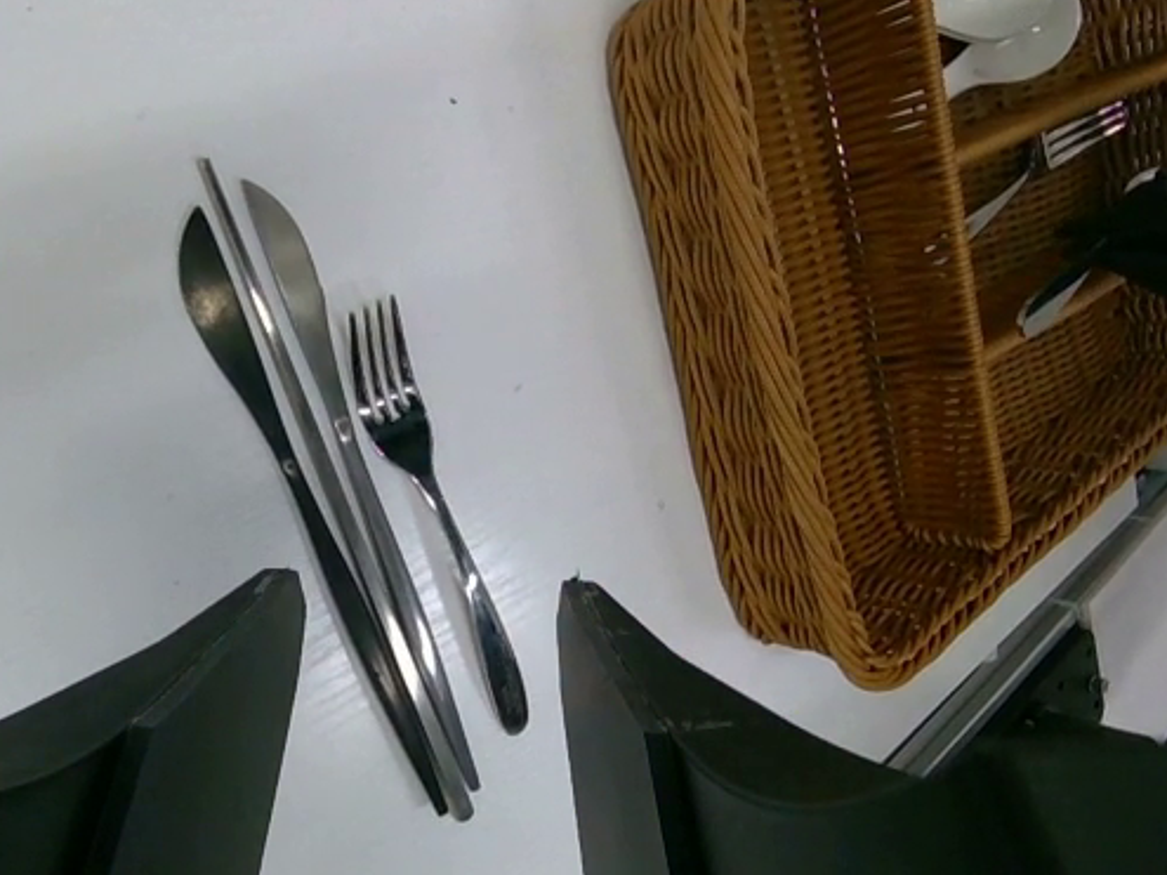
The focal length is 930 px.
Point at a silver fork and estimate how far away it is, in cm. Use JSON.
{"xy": [390, 399], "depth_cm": 30.2}
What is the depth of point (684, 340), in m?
0.364
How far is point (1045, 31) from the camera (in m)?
0.451
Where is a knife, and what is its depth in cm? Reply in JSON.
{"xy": [288, 258], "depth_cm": 28.0}
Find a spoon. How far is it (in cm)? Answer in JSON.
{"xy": [1022, 57], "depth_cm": 45.4}
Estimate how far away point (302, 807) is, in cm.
29.7
